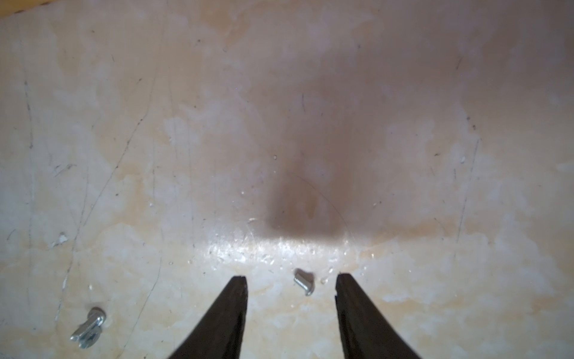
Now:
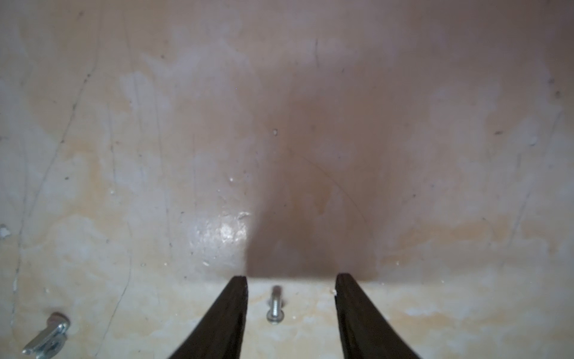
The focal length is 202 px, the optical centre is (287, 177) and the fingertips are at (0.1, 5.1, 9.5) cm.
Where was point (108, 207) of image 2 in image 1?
[146, 216]
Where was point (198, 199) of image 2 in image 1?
[217, 208]
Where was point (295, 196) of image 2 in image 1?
[291, 204]
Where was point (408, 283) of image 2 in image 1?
[382, 273]
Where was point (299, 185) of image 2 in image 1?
[294, 196]
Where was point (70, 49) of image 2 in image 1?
[130, 102]
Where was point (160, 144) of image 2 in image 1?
[190, 167]
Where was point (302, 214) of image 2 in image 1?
[296, 219]
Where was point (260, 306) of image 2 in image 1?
[265, 297]
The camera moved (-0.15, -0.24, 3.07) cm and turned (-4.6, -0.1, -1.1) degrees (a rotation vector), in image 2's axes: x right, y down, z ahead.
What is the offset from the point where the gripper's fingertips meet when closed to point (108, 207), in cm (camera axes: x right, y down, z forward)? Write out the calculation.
Same point in image 1: (146, 216)
Lens distortion: small
Corrected for the turn = (146, 216) rotated by (4.6, 0.1, 1.1) degrees = (148, 197)
Shift in x = 148 - 108 = 40 px
Pixels from centre = 148 - 287 = -139 px
Depth = (focal length × move right - pixels from centre × move ahead) / shift = (202 × (-0.15) - (-139) × 3.07) / 40 = (-30.3 - (-426.73)) / 40 = 396.43 / 40 = 9.9 cm
Right of the camera = (x - centre x) × depth / focal length = (108 - 287) × 9.9 / 202 = -8.8 cm
Down from the camera = (y - centre y) × depth / focal length = (207 - 177) × 9.9 / 202 = 1.5 cm
Offset = (right, down, depth) - fingertips = (-8.8, 1.5, 9.9) - (0.1, 5.1, 9.5) = (-8.9, -3.6, 0.4) cm
Between the fingers? no
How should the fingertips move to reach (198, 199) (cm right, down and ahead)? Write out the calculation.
Same point in image 1: (217, 208)
Lens distortion: small
Corrected for the turn = (217, 208) rotated by (4.6, 0.1, 1.1) degrees = (218, 190)
Shift in x = 218 - 198 = 20 px
Pixels from centre = 218 - 287 = -69 px
Depth = (focal length × move right - pixels from centre × move ahead) / shift = (202 × (-0.15) - (-69) × 3.07) / 20 = (-30.3 - (-211.83)) / 20 = 181.53 / 20 = 9.1 cm
Right of the camera = (x - centre x) × depth / focal length = (198 - 287) × 9.1 / 202 = -4.0 cm
Down from the camera = (y - centre y) × depth / focal length = (199 - 177) × 9.1 / 202 = 1.0 cm
Offset = (right, down, depth) - fingertips = (-4.0, 1.0, 9.1) - (0.1, 5.1, 9.5) = (-4.1, -4.1, -0.4) cm
Between the fingers? no
